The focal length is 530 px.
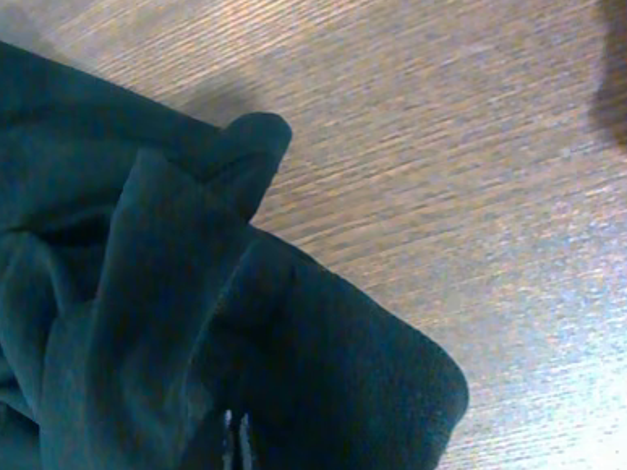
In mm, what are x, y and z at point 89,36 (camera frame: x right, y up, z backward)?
(-116, 104, -262)

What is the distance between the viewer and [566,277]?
0.221m

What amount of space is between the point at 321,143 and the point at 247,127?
3.5 centimetres

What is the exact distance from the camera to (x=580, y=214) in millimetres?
221

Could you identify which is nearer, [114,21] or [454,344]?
[454,344]

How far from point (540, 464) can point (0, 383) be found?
260mm

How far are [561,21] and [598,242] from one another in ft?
0.287

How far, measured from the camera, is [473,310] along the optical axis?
0.227 meters

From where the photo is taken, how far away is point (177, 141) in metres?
0.248

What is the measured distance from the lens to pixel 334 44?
9.41 inches

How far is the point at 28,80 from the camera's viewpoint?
0.263 m

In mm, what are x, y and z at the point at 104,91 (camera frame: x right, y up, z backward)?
(-107, 74, -257)

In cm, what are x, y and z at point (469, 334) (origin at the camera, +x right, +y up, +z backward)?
(6.3, -4.1, -22.8)

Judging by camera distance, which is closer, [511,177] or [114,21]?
[511,177]

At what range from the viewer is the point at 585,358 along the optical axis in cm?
22.0

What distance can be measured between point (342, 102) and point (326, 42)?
0.028 meters

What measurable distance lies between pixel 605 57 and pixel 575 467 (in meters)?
0.159

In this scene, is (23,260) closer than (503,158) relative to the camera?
No

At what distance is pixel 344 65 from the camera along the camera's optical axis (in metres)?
0.238

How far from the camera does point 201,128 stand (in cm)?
24.7

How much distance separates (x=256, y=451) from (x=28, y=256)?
0.227 meters
